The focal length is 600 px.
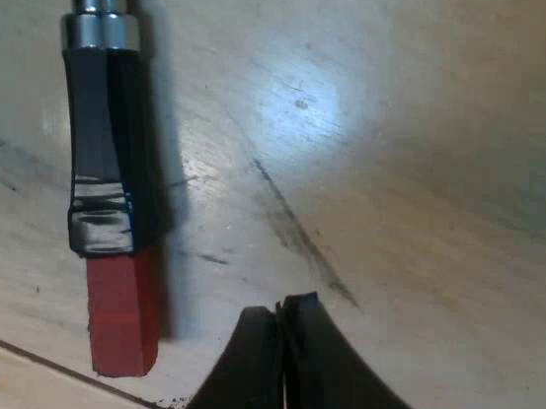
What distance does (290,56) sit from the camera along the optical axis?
20.5 cm

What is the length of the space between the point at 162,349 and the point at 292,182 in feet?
0.284

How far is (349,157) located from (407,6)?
52 mm

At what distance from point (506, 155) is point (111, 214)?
0.133 m

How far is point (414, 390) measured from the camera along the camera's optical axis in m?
0.223

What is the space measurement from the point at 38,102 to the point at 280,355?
165 millimetres

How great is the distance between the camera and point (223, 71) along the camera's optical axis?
210 millimetres

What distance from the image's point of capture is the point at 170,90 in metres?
0.215

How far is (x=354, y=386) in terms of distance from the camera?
7.8cm

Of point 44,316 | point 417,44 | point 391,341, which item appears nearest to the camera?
point 417,44

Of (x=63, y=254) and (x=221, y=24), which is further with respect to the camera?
(x=63, y=254)

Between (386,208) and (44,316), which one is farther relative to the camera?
(44,316)

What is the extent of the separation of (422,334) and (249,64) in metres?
0.114

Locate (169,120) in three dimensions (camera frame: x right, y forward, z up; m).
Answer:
(-0.037, 0.218, 0.030)

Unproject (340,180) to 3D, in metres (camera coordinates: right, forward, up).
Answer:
(0.023, 0.210, 0.008)

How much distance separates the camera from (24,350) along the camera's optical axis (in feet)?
0.829

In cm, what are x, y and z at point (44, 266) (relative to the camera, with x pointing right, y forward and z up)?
(-9.1, 24.2, -2.5)

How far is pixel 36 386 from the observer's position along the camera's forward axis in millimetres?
256

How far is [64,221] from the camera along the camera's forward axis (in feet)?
0.771

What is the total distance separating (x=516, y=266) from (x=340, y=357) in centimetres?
13.9

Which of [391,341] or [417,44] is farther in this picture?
[391,341]

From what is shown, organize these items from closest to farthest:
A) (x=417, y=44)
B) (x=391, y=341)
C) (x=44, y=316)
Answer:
(x=417, y=44), (x=391, y=341), (x=44, y=316)

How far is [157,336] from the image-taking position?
22.6cm
